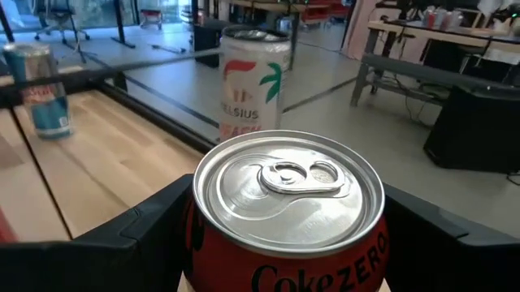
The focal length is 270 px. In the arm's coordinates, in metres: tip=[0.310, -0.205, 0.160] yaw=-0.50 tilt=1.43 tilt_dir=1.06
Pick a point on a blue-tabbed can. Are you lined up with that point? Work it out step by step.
Blue-tabbed can: at (29, 57)
Spot straight below the gripper: (284, 189)
Error right in the image ≈ -0.317 m
Error up in the image ≈ 0.274 m
Image right, in the arm's axes = (cos(yaw), sin(yaw)) = (cos(-0.50), sin(-0.50)) = (0.878, -0.479)
Image up, in the arm's axes = (-sin(yaw), cos(yaw)) = (0.479, 0.878)
Move = error right * image right + error up * image up = -0.317 * (0.878, -0.479) + 0.274 * (0.479, 0.878) = (-0.147, 0.392) m
New position = tip + move = (0.310, -0.205) + (-0.147, 0.392) = (0.163, 0.187) m
Distance to move = sqrt((-0.147)^2 + 0.392^2) = 0.419 m
Lined up (within 0.02 m)? 0.419 >= 0.02, so no
